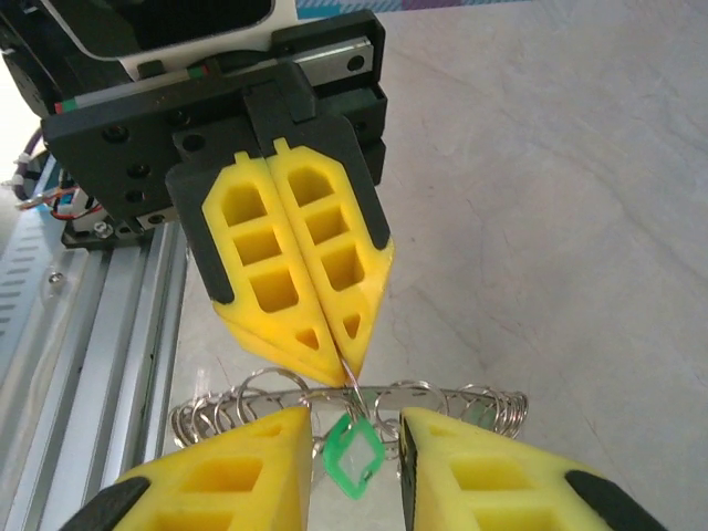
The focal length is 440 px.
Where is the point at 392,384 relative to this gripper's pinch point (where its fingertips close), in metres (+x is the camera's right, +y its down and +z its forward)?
(0.025, 0.038, 0.177)

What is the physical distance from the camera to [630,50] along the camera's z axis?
1.599 feet

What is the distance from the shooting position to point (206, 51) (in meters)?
0.126

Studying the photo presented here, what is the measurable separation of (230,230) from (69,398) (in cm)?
24.4

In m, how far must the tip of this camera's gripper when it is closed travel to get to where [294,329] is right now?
0.029

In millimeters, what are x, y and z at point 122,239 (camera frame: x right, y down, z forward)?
(-179, -22, 340)

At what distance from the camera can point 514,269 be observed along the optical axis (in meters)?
0.321

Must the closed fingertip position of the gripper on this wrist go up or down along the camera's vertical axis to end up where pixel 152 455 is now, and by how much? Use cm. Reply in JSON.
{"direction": "down", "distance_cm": 7.7}

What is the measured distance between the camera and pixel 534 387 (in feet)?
0.884

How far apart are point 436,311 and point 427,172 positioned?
14.0 cm

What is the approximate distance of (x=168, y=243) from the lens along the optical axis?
0.346 meters

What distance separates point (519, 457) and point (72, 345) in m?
0.316

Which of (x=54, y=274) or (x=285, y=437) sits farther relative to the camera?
(x=54, y=274)

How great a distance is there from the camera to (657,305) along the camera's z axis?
0.299 metres

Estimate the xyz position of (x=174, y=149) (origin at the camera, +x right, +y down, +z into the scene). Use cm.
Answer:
(-5.1, -3.4, 12.6)

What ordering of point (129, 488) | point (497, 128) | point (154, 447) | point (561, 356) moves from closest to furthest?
point (129, 488), point (154, 447), point (561, 356), point (497, 128)

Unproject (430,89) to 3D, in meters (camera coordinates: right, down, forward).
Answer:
(0.086, -0.187, 0.456)

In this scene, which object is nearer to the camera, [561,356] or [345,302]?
[345,302]

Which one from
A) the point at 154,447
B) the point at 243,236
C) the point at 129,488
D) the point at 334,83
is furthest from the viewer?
the point at 154,447

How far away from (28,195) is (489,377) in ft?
1.354

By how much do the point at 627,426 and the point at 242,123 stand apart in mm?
271

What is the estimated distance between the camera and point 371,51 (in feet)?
0.461

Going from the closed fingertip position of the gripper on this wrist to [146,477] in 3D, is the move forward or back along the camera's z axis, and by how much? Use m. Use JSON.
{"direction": "back", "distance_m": 0.028}

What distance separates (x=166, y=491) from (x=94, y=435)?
24.9cm

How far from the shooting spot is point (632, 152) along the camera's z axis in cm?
39.0

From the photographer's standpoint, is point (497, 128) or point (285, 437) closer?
point (285, 437)

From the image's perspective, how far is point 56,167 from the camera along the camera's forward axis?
15.90 inches
